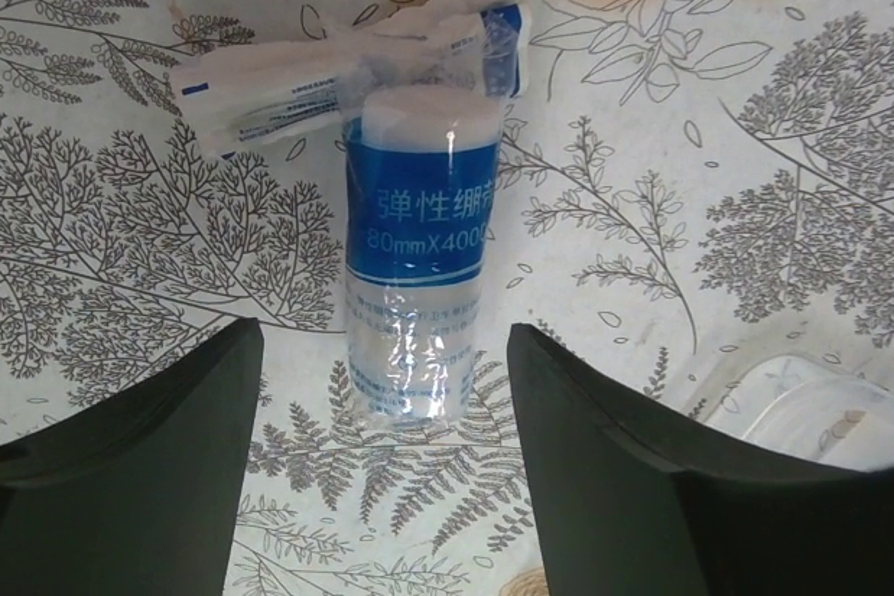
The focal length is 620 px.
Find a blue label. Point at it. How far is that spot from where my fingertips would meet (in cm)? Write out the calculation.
Where the fingertips would meet: at (387, 335), depth: about 14.9 cm
Blue label: at (421, 195), depth: about 13.3 cm
Forward = object depth - fingertip depth = 13.3 - 14.9 = -1.6 cm
Right of the fingertips: about 0.7 cm
Down from the fingertips: about -3.2 cm
Total distance = sqrt(forward^2 + right^2 + down^2) = sqrt((-1.6)^2 + 0.7^2 + (-3.2)^2) = 3.6 cm
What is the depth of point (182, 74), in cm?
13.9
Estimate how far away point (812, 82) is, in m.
0.165
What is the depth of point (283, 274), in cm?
17.8
